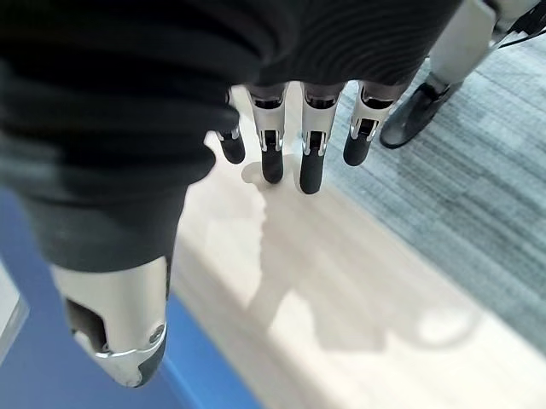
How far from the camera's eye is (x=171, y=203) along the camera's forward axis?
6.3 centimetres

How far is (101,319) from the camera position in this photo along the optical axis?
0.074 meters

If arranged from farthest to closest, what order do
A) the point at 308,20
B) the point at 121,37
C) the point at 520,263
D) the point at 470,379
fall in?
the point at 520,263
the point at 470,379
the point at 308,20
the point at 121,37

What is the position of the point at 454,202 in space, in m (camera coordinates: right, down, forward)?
(0.497, -0.039, 0.688)

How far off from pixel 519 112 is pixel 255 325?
0.917 metres

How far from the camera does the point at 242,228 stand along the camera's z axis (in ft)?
0.632

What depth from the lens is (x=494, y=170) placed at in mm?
685

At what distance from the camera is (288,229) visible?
0.184m

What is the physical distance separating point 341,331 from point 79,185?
170mm

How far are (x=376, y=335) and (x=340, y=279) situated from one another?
0.129 feet

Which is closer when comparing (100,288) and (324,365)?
(100,288)

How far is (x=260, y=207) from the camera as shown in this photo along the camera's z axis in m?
0.190

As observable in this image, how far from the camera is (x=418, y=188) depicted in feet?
2.326

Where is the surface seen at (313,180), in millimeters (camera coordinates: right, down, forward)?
(33, -23, 165)

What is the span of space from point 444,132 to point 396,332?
74.8cm

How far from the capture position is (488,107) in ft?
2.314

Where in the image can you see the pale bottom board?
(324, 290)

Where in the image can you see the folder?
(194, 379)

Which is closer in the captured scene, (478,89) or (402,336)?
(402,336)
